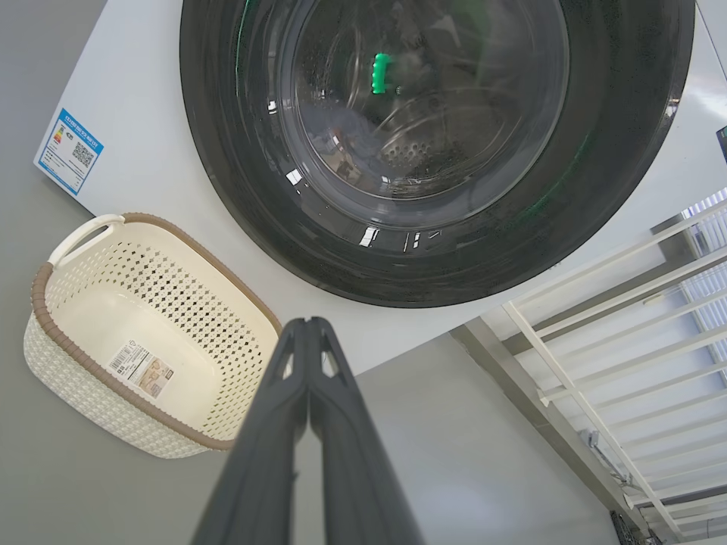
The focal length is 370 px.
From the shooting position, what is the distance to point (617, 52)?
1.056 feet

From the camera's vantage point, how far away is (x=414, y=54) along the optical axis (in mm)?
385

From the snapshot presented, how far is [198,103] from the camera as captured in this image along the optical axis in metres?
0.36

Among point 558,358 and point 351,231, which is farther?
point 558,358

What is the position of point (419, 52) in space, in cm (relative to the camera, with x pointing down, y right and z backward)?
(-22.6, 5.7, -38.3)

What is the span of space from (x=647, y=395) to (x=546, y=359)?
0.40 meters

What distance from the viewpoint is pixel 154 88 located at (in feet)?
1.26

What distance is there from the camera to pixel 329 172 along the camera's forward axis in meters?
0.45

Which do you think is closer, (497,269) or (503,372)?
(497,269)

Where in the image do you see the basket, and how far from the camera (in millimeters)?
(84, 299), 435 millimeters

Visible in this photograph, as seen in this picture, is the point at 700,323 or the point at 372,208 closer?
the point at 372,208

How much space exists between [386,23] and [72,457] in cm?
55.4

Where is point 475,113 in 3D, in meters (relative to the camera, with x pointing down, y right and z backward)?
(-0.169, 0.117, -0.404)

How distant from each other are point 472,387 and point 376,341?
0.98 m

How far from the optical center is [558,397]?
69.85 inches

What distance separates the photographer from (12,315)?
0.37 m

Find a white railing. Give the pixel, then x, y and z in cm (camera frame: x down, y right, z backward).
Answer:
(682,347), at (28.4, 120.9, -152.9)

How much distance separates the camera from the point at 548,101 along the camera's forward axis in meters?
0.37

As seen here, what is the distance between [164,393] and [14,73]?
577 mm
